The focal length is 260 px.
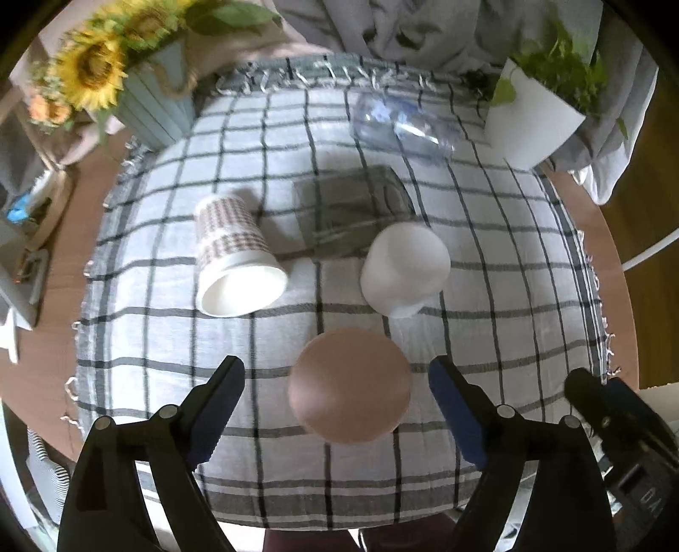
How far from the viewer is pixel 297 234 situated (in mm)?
251

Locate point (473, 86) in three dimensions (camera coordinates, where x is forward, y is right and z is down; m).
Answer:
(0.320, 0.252, -0.369)

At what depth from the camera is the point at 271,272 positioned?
19.6 cm

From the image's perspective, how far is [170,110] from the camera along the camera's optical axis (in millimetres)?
242

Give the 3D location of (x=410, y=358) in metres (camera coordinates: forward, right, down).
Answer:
(0.218, 0.065, 0.062)

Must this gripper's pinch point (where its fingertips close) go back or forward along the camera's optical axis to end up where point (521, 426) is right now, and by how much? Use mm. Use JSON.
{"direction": "back", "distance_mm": 72}

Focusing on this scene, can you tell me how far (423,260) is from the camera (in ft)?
0.584

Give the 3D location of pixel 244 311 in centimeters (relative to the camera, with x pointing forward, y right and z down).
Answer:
(22.0, -8.1, 2.1)

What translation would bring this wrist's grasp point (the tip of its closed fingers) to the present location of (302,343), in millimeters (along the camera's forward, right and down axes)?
(89, -29, 13)

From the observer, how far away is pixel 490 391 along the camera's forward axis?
20.9 cm

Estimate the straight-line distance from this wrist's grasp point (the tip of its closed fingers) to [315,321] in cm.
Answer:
9.7

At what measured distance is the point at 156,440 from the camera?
54mm

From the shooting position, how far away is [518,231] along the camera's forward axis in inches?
10.59

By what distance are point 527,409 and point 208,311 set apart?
32.8 cm

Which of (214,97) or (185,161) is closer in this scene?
(185,161)

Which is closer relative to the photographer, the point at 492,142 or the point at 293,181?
the point at 293,181

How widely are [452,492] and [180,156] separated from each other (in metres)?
0.521

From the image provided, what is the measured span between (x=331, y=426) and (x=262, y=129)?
1.172 feet

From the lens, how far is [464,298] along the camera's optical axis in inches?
9.37

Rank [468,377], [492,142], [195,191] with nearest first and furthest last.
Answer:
[468,377], [195,191], [492,142]

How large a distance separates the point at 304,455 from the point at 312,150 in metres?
0.328

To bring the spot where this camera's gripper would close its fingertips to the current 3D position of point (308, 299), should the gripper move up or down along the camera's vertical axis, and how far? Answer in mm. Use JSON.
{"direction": "up", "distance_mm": 25}

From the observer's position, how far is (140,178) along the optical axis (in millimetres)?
275

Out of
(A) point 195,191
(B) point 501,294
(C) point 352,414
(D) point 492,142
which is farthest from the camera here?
(D) point 492,142

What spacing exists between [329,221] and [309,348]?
16.9 cm

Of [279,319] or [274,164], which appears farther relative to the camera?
[274,164]

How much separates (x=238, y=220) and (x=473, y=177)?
297mm
